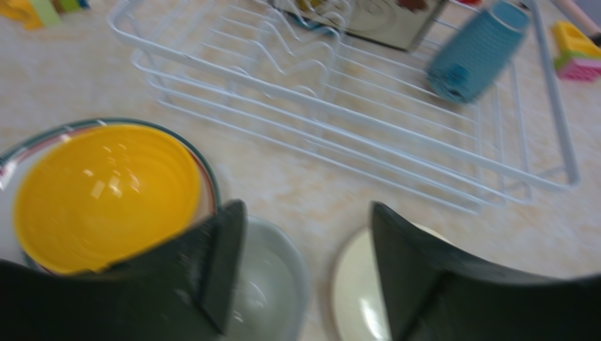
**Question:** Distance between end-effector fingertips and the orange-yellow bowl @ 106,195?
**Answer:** Around 19.0 centimeters to the orange-yellow bowl @ 106,195.

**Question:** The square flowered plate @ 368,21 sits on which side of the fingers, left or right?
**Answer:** Easy: right.

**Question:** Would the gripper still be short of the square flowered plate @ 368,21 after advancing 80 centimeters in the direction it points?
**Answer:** Nope

